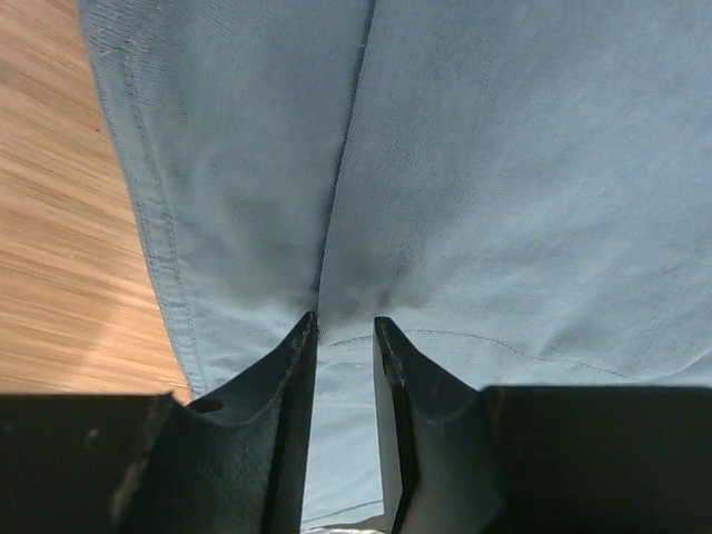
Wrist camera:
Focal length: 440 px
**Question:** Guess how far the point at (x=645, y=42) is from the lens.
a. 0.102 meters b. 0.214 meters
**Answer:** a.

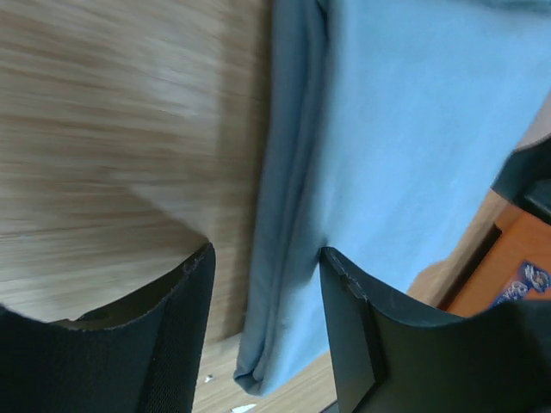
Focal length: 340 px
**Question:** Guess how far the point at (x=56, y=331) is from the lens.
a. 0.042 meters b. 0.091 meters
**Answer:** a.

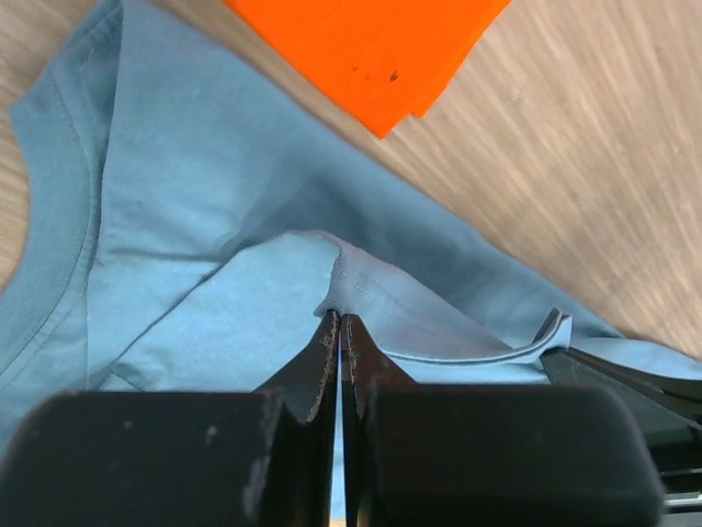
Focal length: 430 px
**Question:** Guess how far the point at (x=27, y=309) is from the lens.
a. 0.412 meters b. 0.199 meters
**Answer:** b.

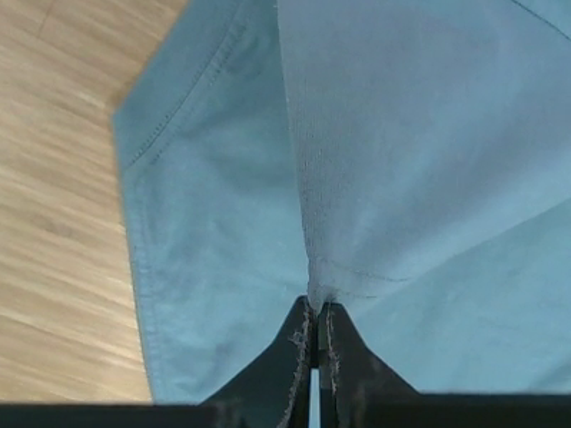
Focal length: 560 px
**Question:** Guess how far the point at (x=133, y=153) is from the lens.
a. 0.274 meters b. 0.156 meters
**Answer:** a.

